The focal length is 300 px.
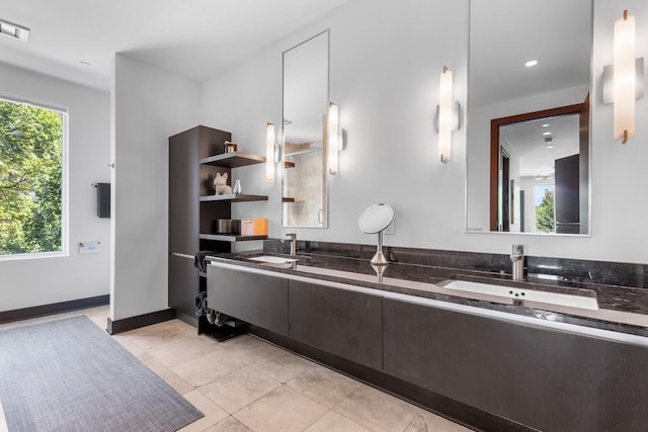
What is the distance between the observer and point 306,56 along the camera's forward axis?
282 cm

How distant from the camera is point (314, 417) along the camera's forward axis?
1824 mm

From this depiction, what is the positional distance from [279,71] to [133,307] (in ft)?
9.76

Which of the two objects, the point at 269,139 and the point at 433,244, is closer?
the point at 433,244

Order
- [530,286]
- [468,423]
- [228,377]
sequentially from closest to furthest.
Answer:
[530,286] < [468,423] < [228,377]

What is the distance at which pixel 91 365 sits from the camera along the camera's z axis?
2469 mm

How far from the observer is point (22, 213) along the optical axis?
368 centimetres

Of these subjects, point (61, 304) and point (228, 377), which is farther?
point (61, 304)

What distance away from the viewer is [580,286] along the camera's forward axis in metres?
1.42

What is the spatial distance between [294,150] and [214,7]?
1337 millimetres

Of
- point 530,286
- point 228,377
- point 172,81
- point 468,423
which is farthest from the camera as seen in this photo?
point 172,81

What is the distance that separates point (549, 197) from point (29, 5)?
13.4ft

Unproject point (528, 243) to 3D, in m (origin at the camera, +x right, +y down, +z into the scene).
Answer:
(1.17, 0.16, 1.73)

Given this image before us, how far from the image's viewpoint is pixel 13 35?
2.86 meters

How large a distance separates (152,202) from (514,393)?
12.1 feet

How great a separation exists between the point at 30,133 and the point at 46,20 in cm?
171

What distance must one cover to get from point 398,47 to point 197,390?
112 inches

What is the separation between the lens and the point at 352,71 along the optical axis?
8.14 feet

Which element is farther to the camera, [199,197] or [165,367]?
[199,197]

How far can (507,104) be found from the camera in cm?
185

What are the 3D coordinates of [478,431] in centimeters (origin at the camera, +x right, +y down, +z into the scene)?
(87, 121, 170)

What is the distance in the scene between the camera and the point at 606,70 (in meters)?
1.54

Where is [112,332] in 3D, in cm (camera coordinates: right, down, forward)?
(-218, 120, 313)
